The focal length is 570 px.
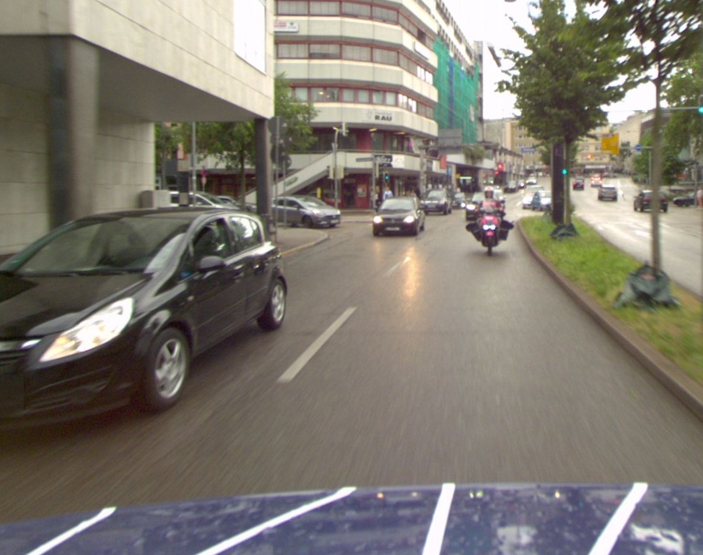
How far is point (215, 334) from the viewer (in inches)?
213

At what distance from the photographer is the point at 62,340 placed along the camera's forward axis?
4.12 m

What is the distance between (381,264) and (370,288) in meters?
3.53

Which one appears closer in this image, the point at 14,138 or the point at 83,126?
the point at 83,126

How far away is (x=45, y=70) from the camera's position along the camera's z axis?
36.4 ft

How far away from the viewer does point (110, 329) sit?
4225mm

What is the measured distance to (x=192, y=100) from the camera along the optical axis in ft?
46.9

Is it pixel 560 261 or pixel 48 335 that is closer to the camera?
pixel 48 335

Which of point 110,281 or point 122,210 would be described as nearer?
point 110,281

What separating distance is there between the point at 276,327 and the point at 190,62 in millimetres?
8236

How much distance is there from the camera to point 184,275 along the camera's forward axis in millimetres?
5201

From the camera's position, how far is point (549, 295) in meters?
8.53

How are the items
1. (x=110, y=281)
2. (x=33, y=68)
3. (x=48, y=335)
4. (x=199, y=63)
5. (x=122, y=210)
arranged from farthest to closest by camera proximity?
(x=122, y=210), (x=199, y=63), (x=33, y=68), (x=110, y=281), (x=48, y=335)

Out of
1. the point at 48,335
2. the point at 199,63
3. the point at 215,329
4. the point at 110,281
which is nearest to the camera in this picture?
the point at 48,335

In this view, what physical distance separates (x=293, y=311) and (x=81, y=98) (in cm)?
470

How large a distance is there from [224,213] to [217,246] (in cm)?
2474

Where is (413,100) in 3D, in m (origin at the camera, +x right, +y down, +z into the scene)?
(5.88, -16.07, 49.98)

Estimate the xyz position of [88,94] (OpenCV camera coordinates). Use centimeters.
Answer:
(-401, -290, 944)

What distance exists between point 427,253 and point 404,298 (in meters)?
6.25

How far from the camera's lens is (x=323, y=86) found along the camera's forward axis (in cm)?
4516

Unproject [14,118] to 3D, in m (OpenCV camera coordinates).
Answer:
(-7.31, -3.62, 13.79)

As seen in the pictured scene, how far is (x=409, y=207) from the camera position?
864 inches

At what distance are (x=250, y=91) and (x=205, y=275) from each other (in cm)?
1193
